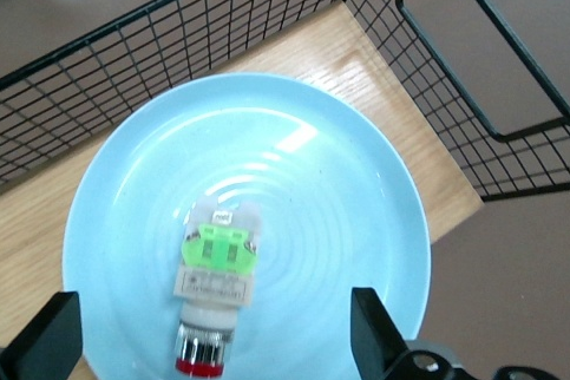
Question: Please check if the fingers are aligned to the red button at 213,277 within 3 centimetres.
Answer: yes

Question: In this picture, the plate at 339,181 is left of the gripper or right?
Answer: right

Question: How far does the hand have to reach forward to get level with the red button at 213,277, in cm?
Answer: 4.6 centimetres

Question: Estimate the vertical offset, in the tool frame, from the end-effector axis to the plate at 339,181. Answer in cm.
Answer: up by 2.3 centimetres

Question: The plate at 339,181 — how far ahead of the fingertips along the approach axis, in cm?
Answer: 9.7 centimetres

